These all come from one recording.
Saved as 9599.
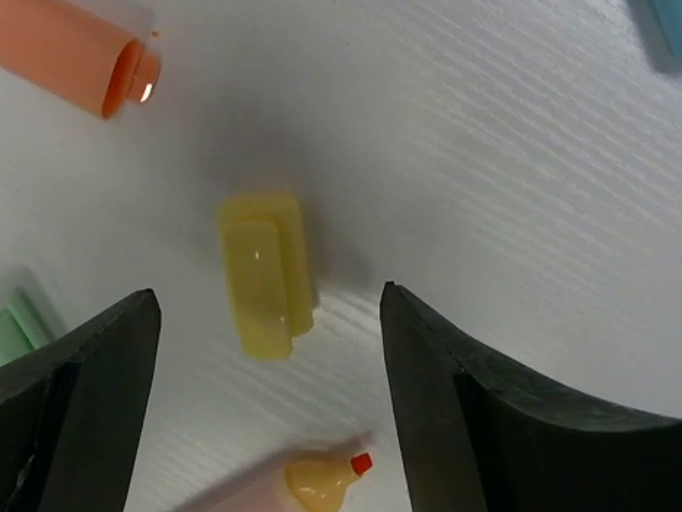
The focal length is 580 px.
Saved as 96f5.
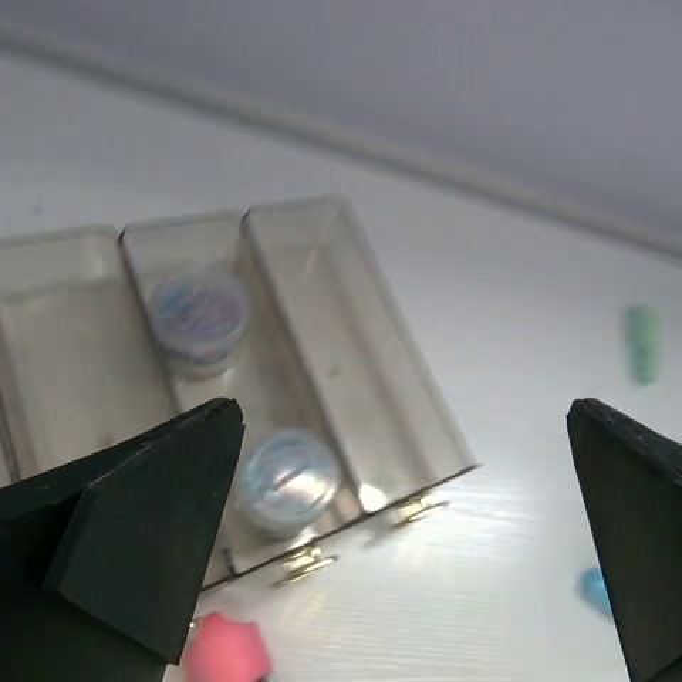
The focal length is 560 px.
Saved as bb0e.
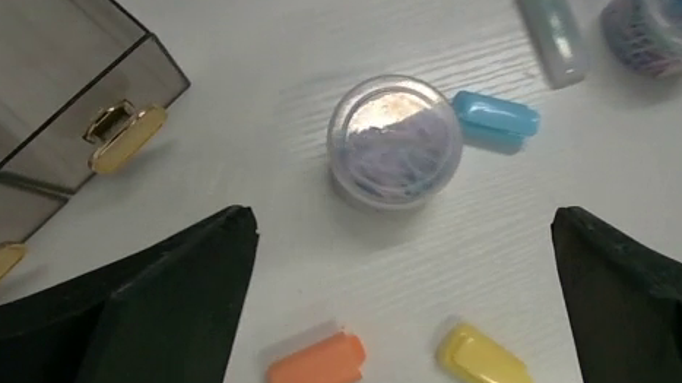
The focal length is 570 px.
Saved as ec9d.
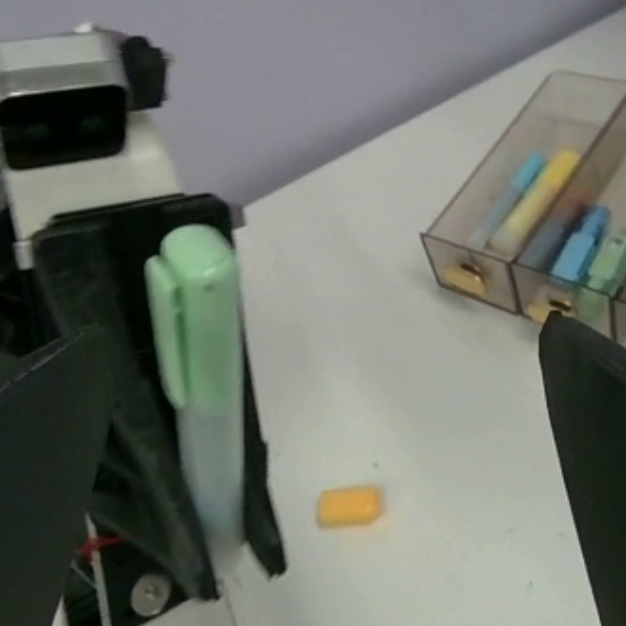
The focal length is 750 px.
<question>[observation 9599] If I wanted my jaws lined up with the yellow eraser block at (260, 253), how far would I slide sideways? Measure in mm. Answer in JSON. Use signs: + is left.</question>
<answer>{"left_mm": 2}</answer>
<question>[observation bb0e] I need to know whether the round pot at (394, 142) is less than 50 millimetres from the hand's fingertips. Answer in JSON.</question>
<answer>{"estimate": false}</answer>
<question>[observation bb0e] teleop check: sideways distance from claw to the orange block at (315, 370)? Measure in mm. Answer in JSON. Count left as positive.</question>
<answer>{"left_mm": 43}</answer>
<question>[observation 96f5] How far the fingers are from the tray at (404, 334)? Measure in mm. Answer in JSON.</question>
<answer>{"estimate_mm": 304}</answer>
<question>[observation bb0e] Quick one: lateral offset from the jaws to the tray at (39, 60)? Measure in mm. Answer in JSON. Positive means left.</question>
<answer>{"left_mm": 185}</answer>
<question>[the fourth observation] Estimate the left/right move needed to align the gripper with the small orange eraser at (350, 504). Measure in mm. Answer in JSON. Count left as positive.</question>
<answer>{"left_mm": -4}</answer>
